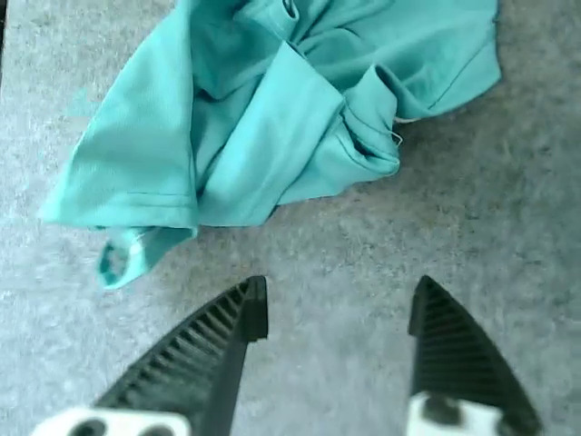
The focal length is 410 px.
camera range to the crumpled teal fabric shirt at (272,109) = 199 mm.
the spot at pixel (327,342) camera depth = 242 mm.
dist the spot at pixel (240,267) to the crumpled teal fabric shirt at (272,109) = 108 mm.
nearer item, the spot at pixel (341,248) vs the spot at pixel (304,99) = The spot at pixel (304,99).
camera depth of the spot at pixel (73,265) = 308 mm.
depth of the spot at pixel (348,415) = 236 mm.
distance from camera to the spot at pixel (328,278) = 243 mm.
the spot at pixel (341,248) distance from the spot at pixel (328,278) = 20 mm.
